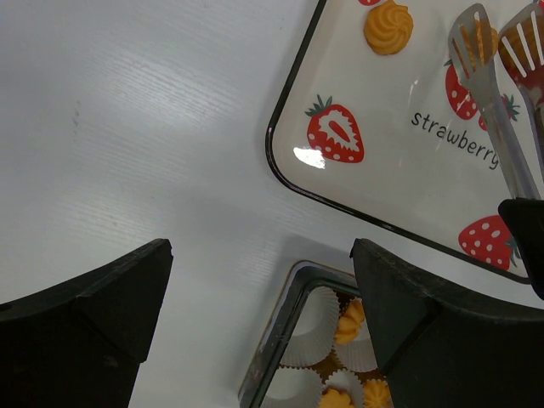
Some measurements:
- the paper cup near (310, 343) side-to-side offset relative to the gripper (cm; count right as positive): 4.1
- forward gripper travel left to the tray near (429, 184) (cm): 13.8
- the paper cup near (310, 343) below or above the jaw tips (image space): below
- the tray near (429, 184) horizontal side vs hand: right
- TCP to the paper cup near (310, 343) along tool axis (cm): 1.8
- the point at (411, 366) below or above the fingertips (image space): below
